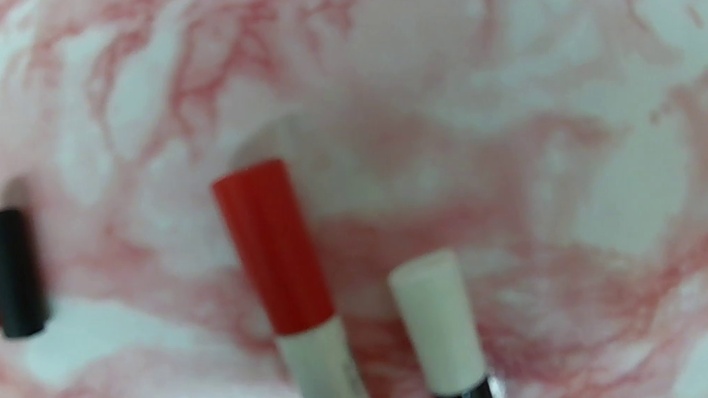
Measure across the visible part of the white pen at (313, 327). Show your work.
Actual size ~ 1.6 cm
Opposite edges: (276, 341), (340, 318)
Size in pixels = sqrt((340 - 276)**2 + (341 - 318)**2) = 68 px
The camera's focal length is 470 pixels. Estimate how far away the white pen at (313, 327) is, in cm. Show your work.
Depth = focal length * actual size / size in pixels = 470 * 1.6 / 68 = 11.1 cm
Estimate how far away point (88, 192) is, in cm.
11.8
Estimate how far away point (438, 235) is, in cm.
10.9
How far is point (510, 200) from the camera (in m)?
0.107
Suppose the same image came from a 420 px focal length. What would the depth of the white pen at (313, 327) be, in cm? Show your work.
Depth = focal length * actual size / size in pixels = 420 * 1.6 / 68 = 9.9 cm
